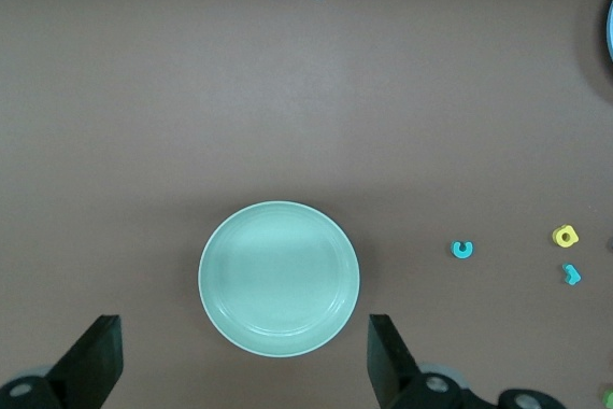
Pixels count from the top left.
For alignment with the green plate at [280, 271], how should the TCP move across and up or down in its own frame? 2.0 cm to the right; 10.3 cm down
